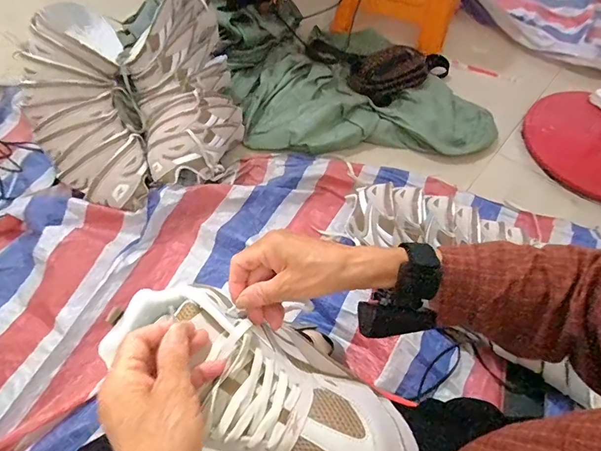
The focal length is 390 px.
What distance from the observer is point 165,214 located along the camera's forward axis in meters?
0.820

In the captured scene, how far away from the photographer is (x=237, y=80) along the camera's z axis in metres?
1.141

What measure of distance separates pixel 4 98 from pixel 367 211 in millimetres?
1015

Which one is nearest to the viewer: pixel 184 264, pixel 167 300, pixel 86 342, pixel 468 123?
pixel 167 300

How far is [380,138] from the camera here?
101.4 centimetres

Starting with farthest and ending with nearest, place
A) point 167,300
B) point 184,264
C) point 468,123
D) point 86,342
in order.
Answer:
point 468,123
point 184,264
point 86,342
point 167,300

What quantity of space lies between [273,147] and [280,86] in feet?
0.758

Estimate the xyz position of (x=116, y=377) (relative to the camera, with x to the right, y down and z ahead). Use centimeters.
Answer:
(-11.7, 9.7, 24.5)

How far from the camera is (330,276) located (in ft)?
1.038

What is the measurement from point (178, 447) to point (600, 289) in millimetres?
302

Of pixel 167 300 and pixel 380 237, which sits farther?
pixel 380 237

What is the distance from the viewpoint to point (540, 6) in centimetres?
127.7

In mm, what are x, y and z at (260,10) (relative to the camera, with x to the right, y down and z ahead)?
(-111, -591, 1062)

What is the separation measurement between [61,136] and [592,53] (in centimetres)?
145.5

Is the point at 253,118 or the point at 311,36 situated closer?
the point at 253,118

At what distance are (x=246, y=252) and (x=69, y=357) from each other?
0.554 metres

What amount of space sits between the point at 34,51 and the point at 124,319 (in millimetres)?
723

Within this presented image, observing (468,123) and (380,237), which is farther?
(468,123)

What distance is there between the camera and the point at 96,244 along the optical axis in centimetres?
81.0

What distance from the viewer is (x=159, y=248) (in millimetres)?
825

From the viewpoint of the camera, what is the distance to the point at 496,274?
0.315 meters

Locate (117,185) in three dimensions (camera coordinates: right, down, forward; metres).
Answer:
(-0.385, -0.084, 0.813)

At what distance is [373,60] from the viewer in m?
1.139
